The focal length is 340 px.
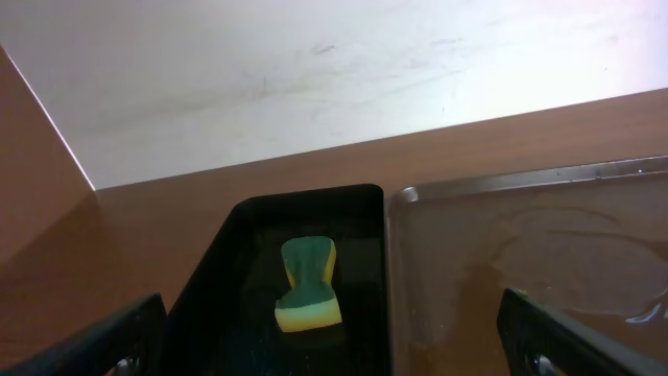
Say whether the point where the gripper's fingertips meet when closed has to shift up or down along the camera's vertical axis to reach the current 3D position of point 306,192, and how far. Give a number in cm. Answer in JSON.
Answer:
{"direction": "up", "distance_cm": 2.9}

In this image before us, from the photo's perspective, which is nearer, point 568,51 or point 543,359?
point 543,359

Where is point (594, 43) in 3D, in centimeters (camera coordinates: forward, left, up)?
(53.4, -41.2, 23.1)

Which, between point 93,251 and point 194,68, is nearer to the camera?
point 93,251

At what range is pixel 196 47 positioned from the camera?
0.558 metres

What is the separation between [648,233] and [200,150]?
0.654 meters

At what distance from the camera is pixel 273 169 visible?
0.600m

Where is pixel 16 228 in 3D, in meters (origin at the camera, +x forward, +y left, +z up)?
(0.537, 0.511, -0.063)

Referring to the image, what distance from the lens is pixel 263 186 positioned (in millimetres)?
551

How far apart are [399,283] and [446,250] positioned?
0.066 m

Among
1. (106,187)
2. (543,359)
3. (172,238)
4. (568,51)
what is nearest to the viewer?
(543,359)

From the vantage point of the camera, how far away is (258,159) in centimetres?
65.3

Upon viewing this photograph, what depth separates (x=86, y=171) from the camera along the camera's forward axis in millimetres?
681

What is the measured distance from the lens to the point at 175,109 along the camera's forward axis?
61.1 cm

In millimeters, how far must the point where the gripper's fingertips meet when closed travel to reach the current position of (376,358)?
190

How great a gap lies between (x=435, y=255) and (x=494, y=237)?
0.064 meters

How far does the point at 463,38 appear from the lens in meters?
0.537

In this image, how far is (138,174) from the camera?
68.1cm

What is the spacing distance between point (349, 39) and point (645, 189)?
435 mm

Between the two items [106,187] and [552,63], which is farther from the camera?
[106,187]

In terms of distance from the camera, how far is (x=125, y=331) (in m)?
0.081

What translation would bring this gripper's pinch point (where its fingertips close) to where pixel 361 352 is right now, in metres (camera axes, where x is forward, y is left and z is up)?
(0.169, -0.021, -0.094)

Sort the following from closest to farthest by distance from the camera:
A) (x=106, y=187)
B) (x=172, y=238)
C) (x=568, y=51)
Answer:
(x=172, y=238) < (x=568, y=51) < (x=106, y=187)

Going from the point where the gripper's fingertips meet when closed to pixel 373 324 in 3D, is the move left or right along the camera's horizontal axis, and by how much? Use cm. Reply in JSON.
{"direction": "right", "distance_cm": 3.2}

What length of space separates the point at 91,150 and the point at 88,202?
10.1 cm

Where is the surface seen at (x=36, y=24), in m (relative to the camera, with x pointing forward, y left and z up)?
(0.551, 0.491, 0.269)

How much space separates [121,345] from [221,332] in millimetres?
253
